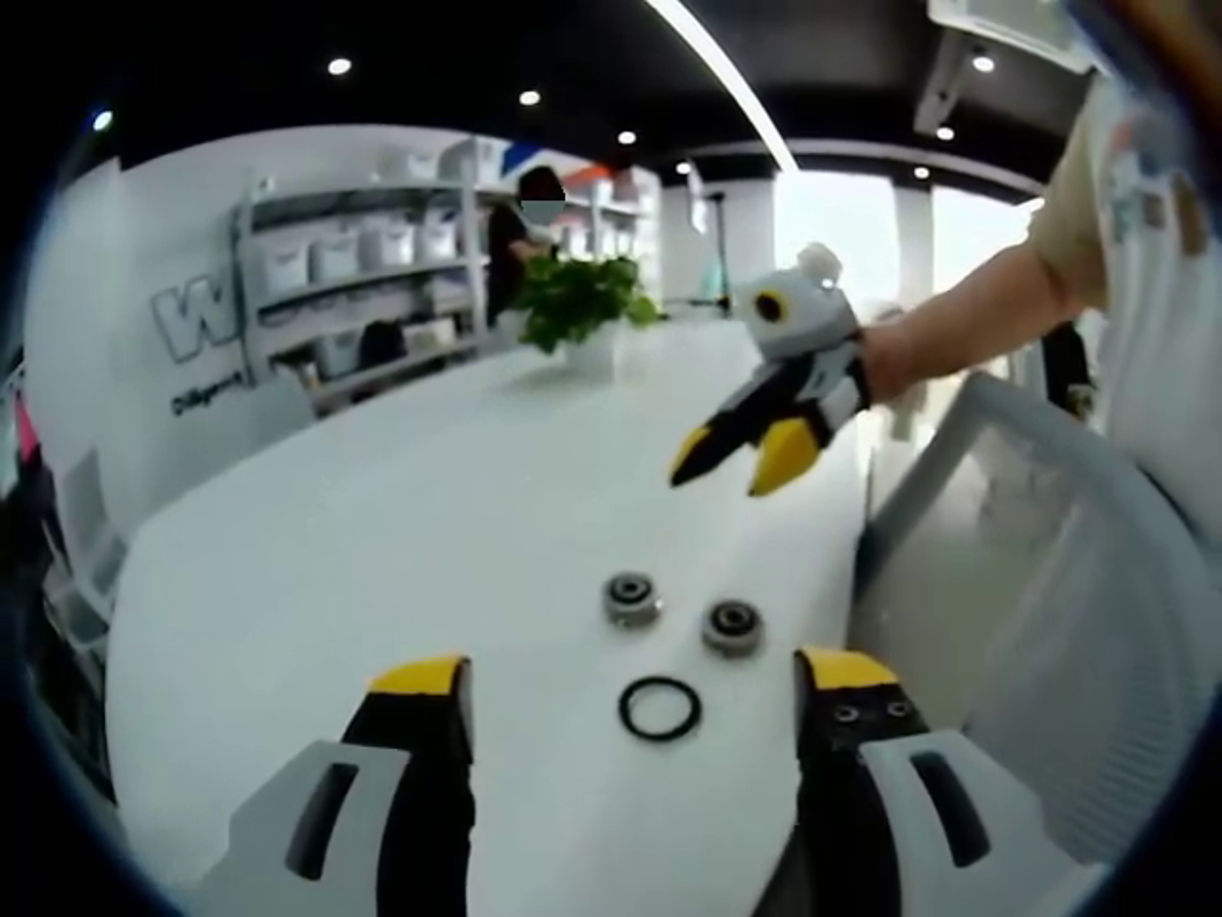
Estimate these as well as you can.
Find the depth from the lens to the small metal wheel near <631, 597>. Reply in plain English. The small metal wheel near <631, 597> lies at roughly 10.7 in from the camera.
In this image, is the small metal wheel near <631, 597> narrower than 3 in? Yes
